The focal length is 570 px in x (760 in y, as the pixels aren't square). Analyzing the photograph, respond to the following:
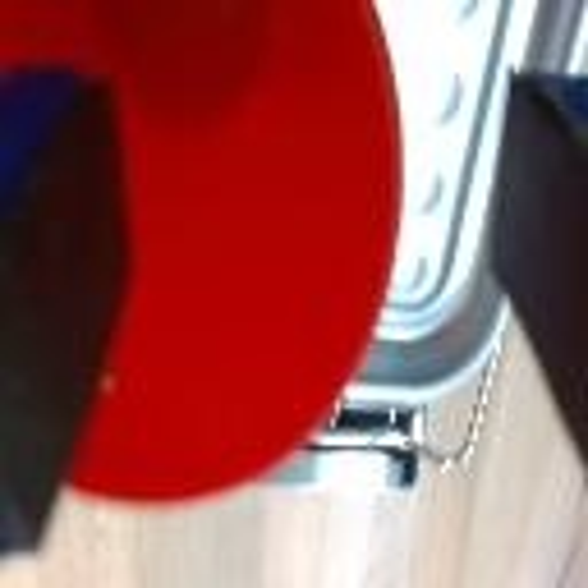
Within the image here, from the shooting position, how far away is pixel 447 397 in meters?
0.316

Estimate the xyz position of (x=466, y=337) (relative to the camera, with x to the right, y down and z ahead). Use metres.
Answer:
(0.089, 0.018, 0.296)

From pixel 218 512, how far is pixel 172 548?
1.37 inches

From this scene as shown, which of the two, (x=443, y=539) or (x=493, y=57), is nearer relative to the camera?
(x=493, y=57)

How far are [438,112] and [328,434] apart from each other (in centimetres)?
12.7

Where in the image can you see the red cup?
(231,231)

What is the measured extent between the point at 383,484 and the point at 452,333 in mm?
69

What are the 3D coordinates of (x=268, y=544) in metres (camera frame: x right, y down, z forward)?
(-0.016, 0.114, 0.345)

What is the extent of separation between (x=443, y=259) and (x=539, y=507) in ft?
0.497

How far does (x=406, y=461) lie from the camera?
0.287 meters

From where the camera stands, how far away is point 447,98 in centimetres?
25.7

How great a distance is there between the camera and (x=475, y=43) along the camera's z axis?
250 millimetres

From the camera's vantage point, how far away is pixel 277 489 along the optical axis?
0.329 m

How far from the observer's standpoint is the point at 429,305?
290 millimetres

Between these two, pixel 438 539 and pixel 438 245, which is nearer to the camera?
pixel 438 245

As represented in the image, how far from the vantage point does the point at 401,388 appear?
0.290 meters

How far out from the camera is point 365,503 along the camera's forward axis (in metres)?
0.339
